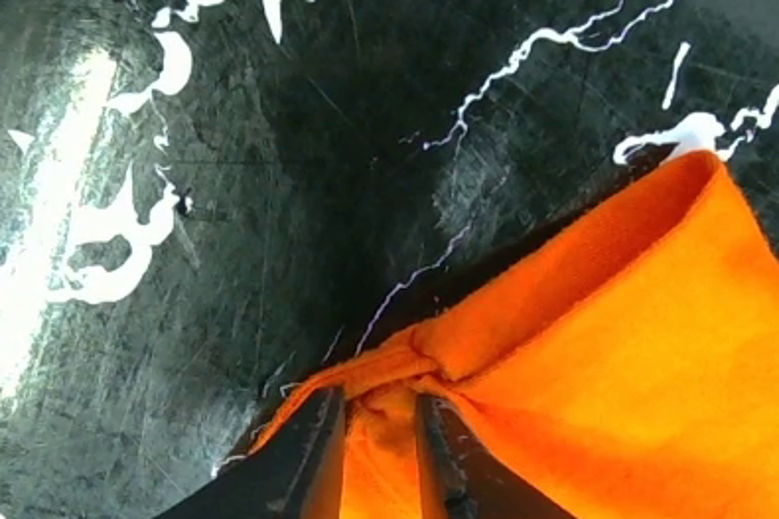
The lateral move that lines the hand up with the orange cloth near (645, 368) is 2 in to the right.
